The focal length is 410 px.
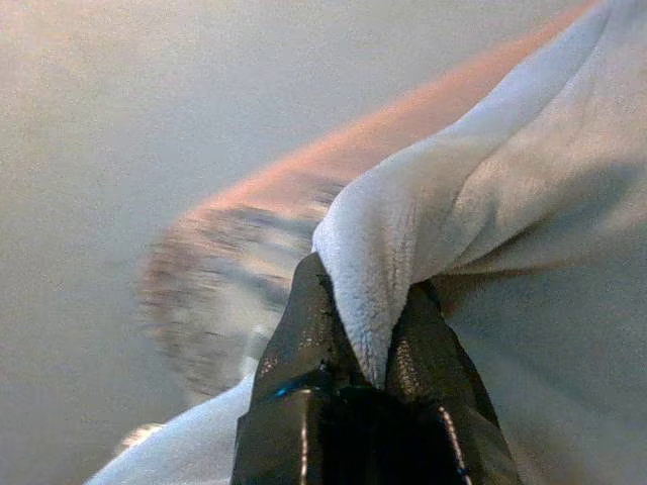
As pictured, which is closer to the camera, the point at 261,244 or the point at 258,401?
the point at 258,401

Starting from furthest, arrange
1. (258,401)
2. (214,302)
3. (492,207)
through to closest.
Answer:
(214,302), (492,207), (258,401)

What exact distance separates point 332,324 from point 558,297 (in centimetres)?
5.7

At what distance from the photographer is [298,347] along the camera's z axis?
0.061 metres

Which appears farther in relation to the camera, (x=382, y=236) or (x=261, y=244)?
(x=261, y=244)

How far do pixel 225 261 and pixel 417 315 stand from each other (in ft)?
1.883

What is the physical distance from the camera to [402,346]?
62 millimetres

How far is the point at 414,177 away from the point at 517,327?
0.042 meters

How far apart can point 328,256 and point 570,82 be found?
9.4cm

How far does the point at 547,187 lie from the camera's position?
3.41 inches

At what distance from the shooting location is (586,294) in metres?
0.089

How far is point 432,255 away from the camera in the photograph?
7.6 cm

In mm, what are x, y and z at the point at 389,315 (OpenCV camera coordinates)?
(10, 11, 64)

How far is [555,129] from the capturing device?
0.100 metres

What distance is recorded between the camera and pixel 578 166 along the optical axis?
9.0 centimetres

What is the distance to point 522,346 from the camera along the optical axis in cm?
9.1

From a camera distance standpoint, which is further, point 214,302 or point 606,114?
point 214,302

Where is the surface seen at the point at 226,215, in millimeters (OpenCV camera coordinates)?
(-146, -41, 637)

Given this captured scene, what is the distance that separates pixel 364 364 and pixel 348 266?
0.015m

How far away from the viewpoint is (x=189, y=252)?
0.631 metres

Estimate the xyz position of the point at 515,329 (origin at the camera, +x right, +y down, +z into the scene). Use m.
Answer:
(0.043, 0.019, 0.092)

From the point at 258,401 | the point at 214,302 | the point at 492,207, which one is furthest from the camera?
the point at 214,302
